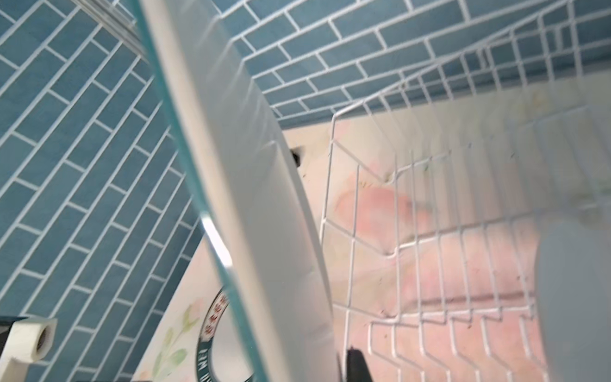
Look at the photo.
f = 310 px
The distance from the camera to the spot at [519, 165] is 35 cm.
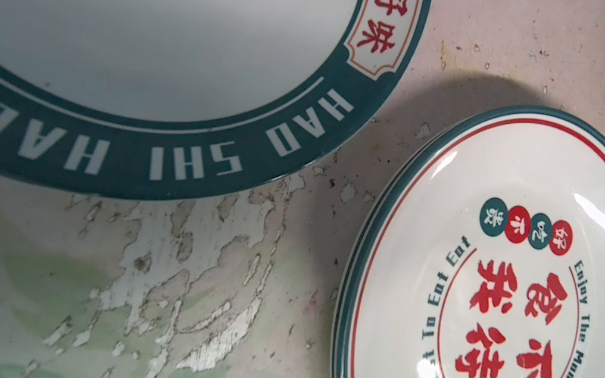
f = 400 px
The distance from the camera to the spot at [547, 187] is 18 cm.
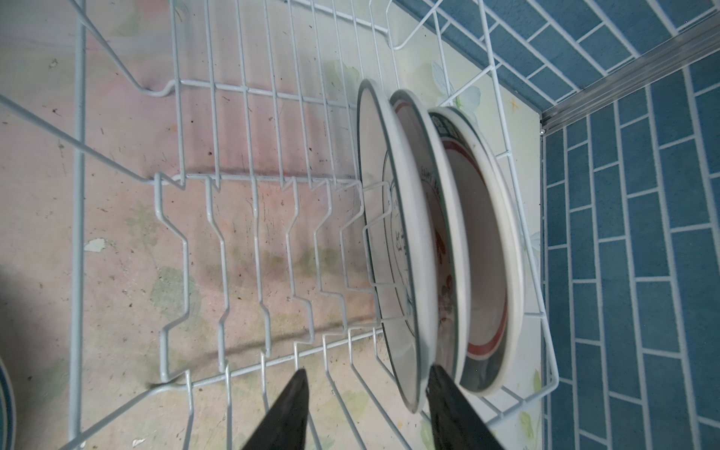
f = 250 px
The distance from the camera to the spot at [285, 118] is 27 cm.
